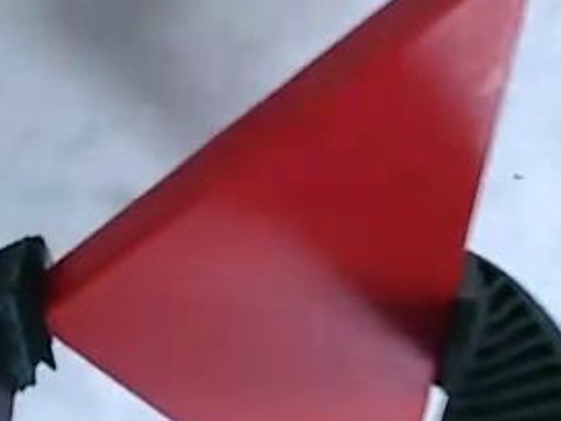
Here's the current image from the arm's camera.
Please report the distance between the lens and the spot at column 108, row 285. about 11.7 centimetres
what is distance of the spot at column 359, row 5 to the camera about 15.2 centimetres
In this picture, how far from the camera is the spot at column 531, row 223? about 17.9 centimetres
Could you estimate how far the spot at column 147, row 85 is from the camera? about 15.7 centimetres
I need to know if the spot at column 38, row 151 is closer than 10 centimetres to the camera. no
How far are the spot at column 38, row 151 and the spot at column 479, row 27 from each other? about 8.8 centimetres
